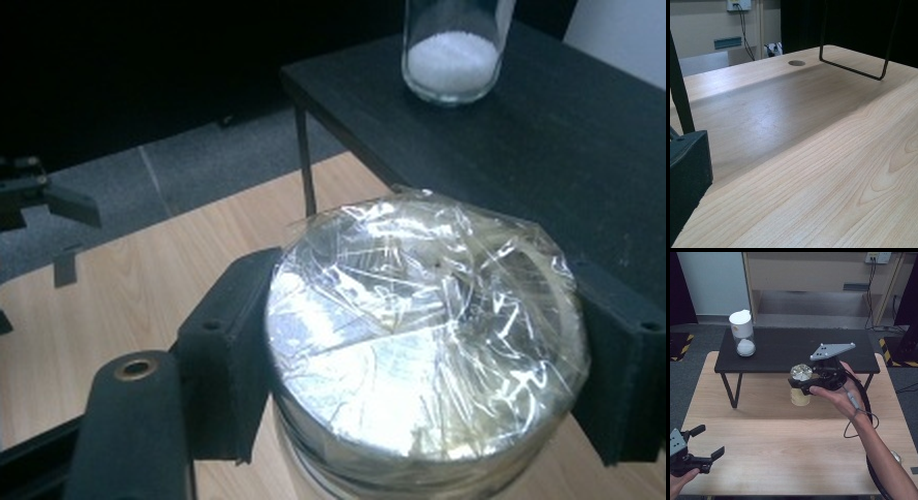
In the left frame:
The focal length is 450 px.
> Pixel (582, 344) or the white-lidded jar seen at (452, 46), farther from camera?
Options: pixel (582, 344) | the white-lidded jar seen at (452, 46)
the white-lidded jar seen at (452, 46)
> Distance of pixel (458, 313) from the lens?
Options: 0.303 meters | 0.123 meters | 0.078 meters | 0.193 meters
0.078 meters
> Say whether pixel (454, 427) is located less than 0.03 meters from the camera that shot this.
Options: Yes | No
No
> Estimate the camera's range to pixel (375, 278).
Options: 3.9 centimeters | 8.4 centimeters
8.4 centimeters
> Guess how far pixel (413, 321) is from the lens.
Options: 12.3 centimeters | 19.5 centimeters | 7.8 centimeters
7.8 centimeters
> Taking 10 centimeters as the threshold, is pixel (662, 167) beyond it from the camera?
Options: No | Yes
Yes
